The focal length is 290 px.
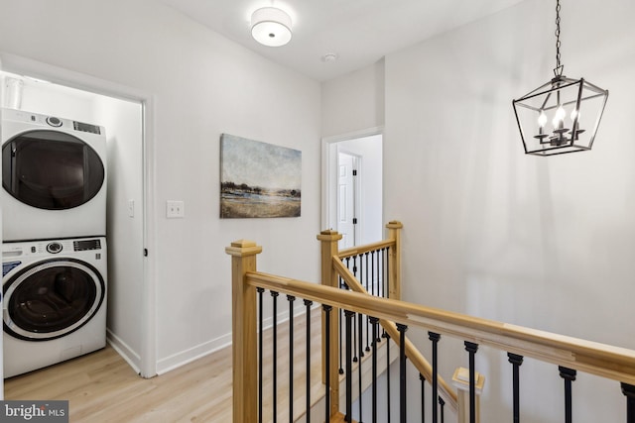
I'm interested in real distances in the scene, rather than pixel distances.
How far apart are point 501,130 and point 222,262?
2.47 metres

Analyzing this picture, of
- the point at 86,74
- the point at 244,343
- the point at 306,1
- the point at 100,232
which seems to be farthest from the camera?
the point at 100,232

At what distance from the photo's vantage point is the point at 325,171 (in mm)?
3396

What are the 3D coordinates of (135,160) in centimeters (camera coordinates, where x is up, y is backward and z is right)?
(39, -222, -141)

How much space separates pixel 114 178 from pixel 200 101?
107 cm

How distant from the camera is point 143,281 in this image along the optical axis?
2021 millimetres

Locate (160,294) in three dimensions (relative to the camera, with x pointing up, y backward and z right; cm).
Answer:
(-59, -205, -112)

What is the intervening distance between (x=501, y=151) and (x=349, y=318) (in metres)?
1.87

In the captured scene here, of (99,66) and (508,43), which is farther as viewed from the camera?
(508,43)

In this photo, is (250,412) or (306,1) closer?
(250,412)

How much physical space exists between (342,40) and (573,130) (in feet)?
6.43

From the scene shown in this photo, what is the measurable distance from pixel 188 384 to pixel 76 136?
207 cm

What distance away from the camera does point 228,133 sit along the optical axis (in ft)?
8.18

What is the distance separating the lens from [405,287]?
8.82 ft

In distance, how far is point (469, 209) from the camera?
7.72ft

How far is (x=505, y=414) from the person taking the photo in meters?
2.21

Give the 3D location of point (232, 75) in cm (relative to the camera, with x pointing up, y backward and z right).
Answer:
(119, -252, -74)

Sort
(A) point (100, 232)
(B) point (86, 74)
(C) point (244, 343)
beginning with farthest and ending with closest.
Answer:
1. (A) point (100, 232)
2. (B) point (86, 74)
3. (C) point (244, 343)

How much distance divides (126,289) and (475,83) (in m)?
3.29

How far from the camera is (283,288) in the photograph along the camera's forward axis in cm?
122

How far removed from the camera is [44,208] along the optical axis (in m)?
2.13

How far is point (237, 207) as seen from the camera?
99.8 inches

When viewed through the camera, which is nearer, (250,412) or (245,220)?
(250,412)
